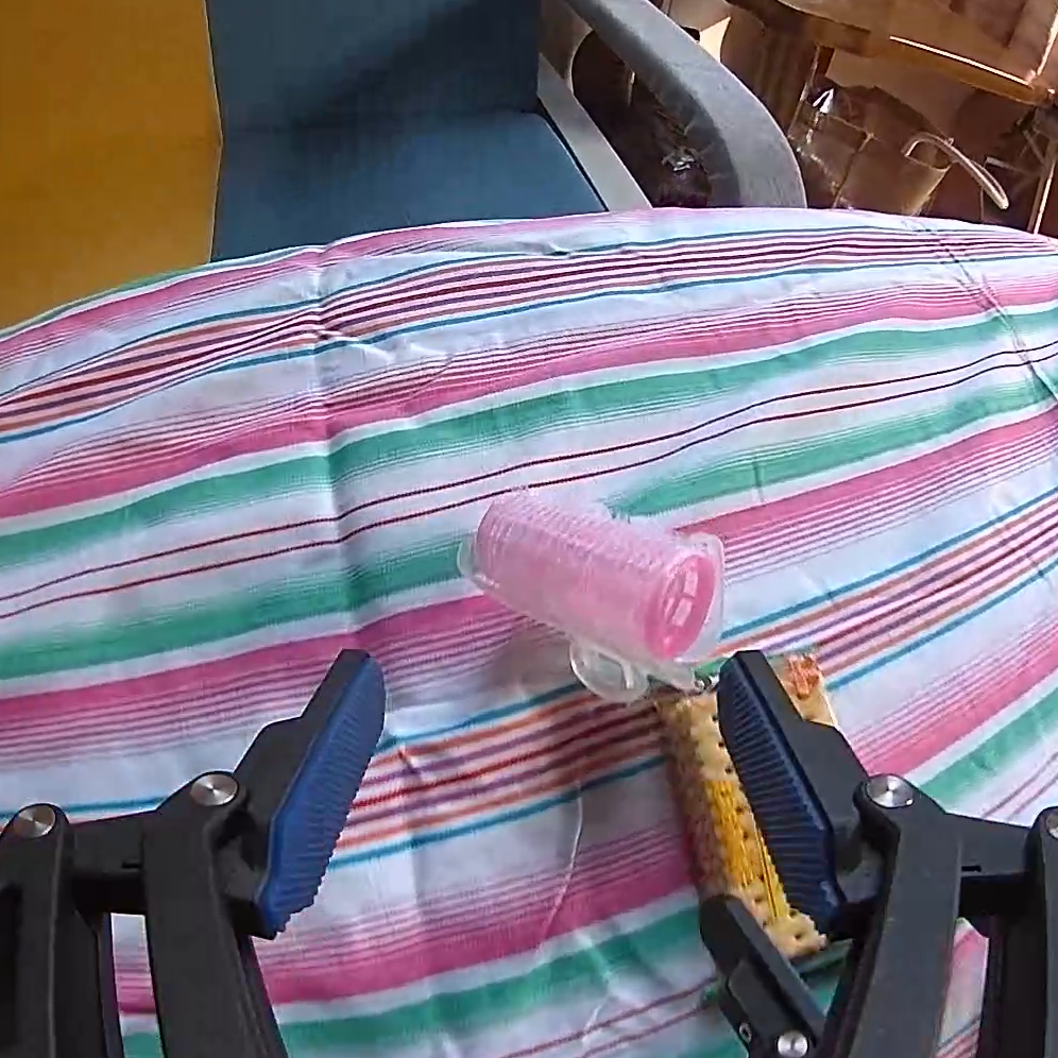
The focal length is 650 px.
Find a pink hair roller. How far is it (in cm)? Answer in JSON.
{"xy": [598, 577], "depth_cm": 14.5}
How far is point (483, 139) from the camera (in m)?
0.637
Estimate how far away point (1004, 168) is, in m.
1.099
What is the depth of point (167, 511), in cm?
19.3
